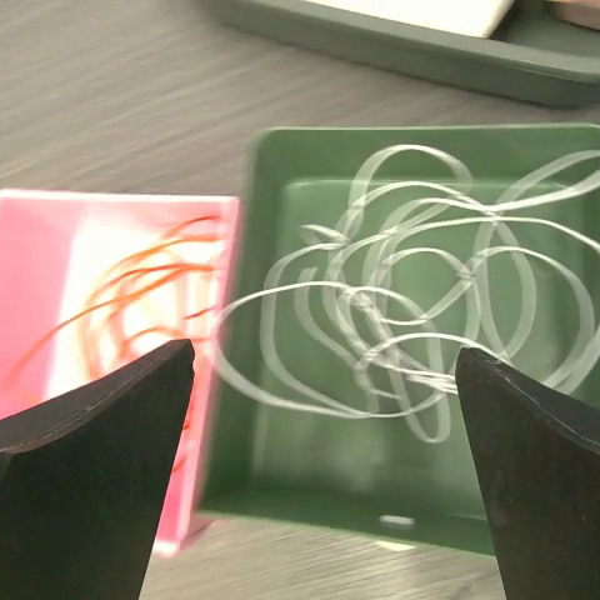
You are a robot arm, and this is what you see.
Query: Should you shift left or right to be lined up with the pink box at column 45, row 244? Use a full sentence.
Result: The pink box at column 45, row 244 is positioned to the gripper's left.
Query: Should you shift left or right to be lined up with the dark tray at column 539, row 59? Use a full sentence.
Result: The dark tray at column 539, row 59 is positioned to the gripper's right.
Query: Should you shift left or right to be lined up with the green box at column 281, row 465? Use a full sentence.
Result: The green box at column 281, row 465 is positioned to the gripper's left.
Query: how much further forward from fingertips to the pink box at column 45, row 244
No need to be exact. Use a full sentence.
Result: Moving straight along its axis, the tool tip reaches the level of the pink box at column 45, row 244 after 14 centimeters.
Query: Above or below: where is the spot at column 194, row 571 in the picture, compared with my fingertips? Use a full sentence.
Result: The spot at column 194, row 571 appears below the fingertips in the picture.
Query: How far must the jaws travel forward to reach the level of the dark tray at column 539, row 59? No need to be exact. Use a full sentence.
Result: The remaining forward travel before the fingers are even with the dark tray at column 539, row 59 is 16 centimeters.
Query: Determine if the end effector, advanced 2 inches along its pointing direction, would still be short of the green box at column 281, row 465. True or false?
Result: False
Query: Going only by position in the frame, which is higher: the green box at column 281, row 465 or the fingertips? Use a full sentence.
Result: In the frame, the fingertips appear higher than the green box at column 281, row 465.
